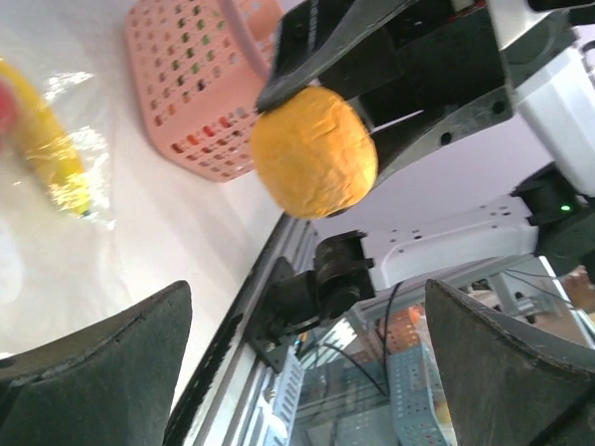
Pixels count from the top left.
Taking horizontal pixel position as a number rising toward the right, does the yellow banana score higher than the wrinkled yellow-orange round fruit at (314, 148)?

no

To get rid of the yellow banana with a single half-width crop, which side should I cut away, left or right?

left

Suppose the image is mirrored across its vertical midline. Is the basket at (200, 52) then left or right of centre?

right

Taking min over x of the image's centre point and the basket at (200, 52), which would be picked, the centre or the object?

the object

